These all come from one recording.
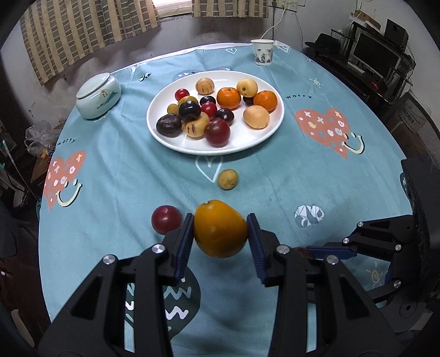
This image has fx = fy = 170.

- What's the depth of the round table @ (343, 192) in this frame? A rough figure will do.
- 9 inches
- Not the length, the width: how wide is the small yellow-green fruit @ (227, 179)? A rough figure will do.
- 1 inch
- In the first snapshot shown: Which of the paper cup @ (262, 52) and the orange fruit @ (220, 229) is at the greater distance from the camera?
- the paper cup
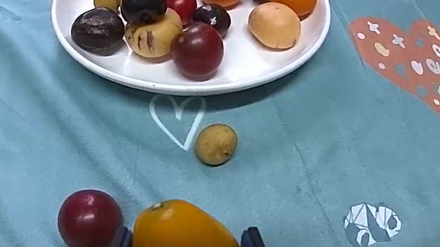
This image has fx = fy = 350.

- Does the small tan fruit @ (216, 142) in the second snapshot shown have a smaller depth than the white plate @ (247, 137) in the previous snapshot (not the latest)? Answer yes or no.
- yes
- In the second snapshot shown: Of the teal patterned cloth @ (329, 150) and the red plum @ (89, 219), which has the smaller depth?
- the red plum
